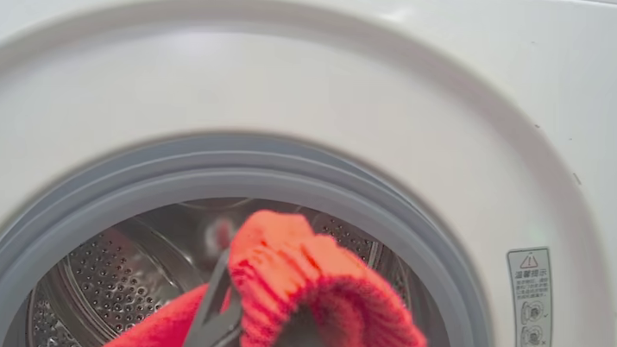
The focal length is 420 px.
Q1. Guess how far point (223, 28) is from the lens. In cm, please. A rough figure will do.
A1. Roughly 20 cm

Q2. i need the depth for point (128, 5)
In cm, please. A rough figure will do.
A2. Roughly 18 cm

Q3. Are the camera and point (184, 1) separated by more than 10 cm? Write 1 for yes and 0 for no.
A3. 1

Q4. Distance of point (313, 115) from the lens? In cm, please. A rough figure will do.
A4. Roughly 22 cm

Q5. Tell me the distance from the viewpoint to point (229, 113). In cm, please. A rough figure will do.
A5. Roughly 21 cm

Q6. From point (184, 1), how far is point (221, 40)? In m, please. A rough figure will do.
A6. Roughly 0.02 m

